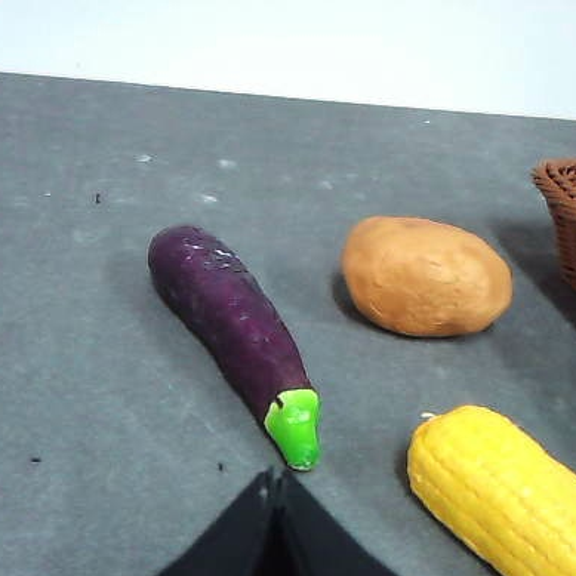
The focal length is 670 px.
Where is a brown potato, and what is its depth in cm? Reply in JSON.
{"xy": [422, 277], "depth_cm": 33.8}
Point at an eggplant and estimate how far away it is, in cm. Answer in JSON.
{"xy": [206, 285], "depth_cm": 32.0}
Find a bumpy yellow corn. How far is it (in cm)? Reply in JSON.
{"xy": [561, 544], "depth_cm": 21.7}
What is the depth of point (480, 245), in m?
0.351
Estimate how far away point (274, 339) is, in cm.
29.3
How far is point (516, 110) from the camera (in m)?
0.749
